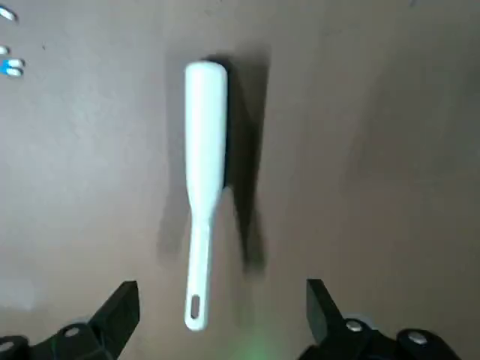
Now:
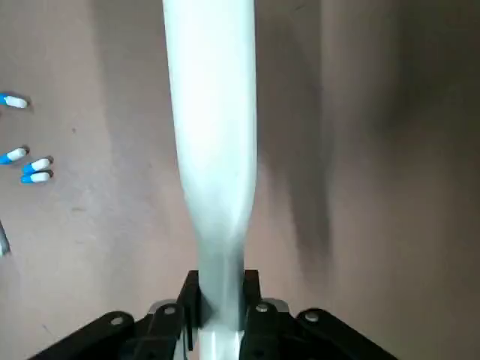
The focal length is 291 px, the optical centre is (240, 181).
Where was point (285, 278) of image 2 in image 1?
[165, 194]
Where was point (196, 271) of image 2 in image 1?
on the gripper
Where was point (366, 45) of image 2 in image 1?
[251, 45]
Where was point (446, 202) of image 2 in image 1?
[286, 176]
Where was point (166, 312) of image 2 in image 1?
on the gripper
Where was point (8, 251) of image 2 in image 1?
out of view
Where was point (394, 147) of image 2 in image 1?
[257, 124]
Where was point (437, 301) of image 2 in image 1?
[268, 244]
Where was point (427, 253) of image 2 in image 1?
[267, 208]
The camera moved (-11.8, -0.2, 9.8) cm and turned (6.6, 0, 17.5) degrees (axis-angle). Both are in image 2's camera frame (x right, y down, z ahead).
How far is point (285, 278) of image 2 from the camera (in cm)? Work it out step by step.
Same point in image 1: (165, 194)
Lens distortion: small
With the camera's turn undone = (165, 194) rotated by (-6.6, 0, -17.5) degrees = (176, 250)
Parallax in x = 176 - 285 = -109 px
Pixels from centre = 176 - 240 = -64 px
Depth = (focal length * move right - pixels from centre * move ahead) / parallax = (291 * (-11.8) - (-64) * 9.8) / (-109) = (-3433.8 - (-627.2)) / (-109) = -2806.6 / (-109) = 25.7 cm
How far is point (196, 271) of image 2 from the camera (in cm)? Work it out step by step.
Same point in image 1: it moves with the camera, so can't triangulate
Depth ≈ 14.3 cm
